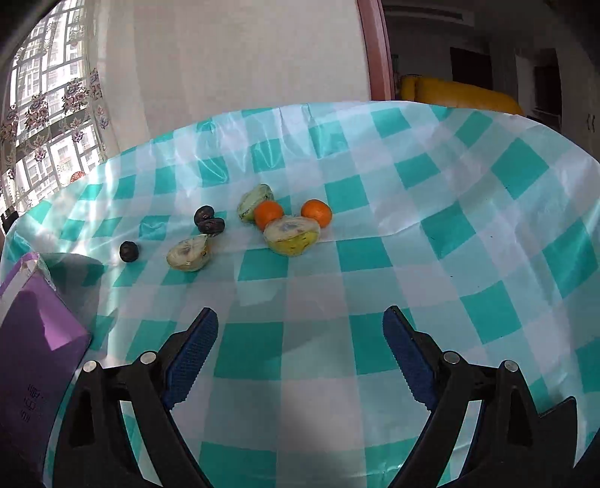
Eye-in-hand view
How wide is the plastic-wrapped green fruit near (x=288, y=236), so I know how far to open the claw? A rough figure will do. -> 6 cm
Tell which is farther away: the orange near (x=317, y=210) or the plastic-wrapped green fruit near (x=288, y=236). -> The orange
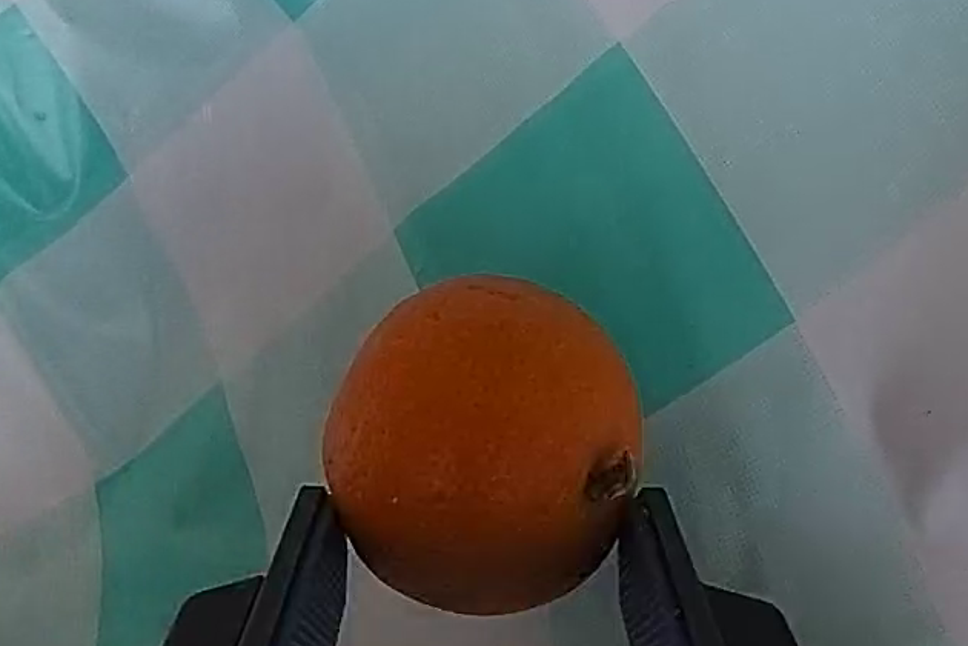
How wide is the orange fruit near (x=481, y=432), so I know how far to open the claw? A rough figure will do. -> 4 cm
